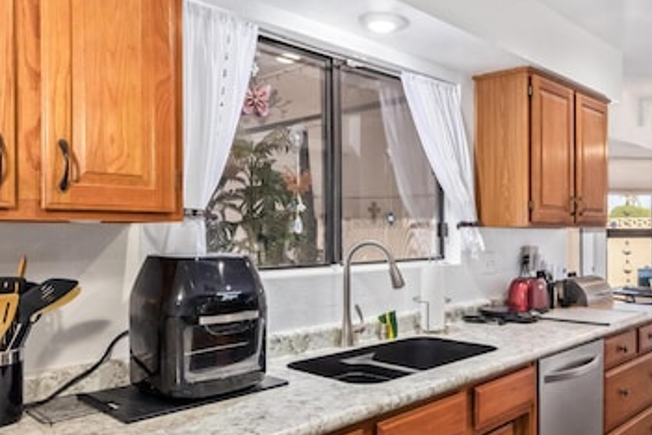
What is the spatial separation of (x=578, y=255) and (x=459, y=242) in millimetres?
2508

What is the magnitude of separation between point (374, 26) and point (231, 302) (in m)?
1.29

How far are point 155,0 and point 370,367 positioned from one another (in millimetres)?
1330

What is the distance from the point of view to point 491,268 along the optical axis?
10.6 ft

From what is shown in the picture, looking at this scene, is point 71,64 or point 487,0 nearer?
point 71,64

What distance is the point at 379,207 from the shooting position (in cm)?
280

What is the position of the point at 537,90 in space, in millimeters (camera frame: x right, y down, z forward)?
(1044, -623, 2950)

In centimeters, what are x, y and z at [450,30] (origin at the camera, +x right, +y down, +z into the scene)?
(50, -73, 241)

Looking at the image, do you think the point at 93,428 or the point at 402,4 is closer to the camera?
the point at 93,428

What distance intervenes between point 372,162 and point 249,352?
1.32 metres

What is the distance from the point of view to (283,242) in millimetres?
2385

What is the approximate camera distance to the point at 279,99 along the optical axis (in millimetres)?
2425

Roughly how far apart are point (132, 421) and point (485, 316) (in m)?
1.91

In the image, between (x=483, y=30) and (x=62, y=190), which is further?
(x=483, y=30)

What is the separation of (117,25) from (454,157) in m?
1.83

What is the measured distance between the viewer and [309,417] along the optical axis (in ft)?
4.81

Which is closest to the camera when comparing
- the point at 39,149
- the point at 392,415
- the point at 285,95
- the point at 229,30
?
the point at 39,149

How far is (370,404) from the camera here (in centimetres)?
157

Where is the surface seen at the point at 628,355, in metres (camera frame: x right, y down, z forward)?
(1.48, 0.67, 2.83)

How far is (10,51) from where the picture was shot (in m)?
1.35

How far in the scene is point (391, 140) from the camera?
2884 millimetres

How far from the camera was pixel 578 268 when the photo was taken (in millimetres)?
5144

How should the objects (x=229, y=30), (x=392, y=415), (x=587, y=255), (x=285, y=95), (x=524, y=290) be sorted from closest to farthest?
(x=392, y=415), (x=229, y=30), (x=285, y=95), (x=524, y=290), (x=587, y=255)
